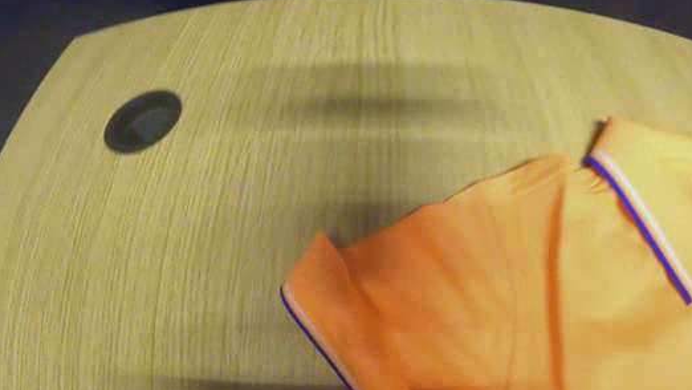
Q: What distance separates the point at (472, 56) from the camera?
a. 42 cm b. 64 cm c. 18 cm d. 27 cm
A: d. 27 cm
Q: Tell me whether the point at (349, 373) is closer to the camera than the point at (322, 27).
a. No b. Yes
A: b. Yes
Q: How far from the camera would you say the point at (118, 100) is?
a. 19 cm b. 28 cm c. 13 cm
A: b. 28 cm
